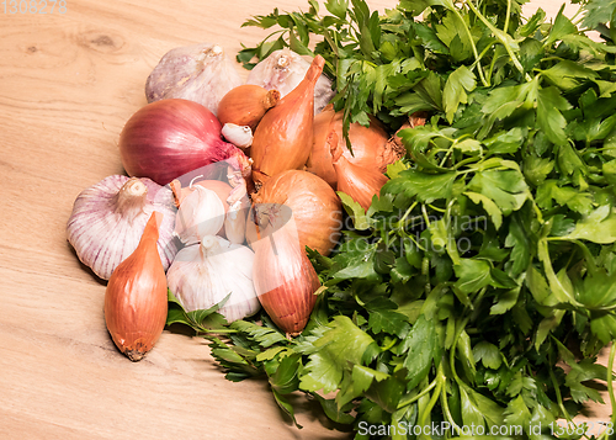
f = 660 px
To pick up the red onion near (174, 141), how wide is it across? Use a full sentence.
A gripper closing on the red onion near (174, 141) needs an opening of about 4.4 cm.

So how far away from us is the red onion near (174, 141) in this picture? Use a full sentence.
Along the camera's viewing axis, the red onion near (174, 141) is 36.1 cm out.

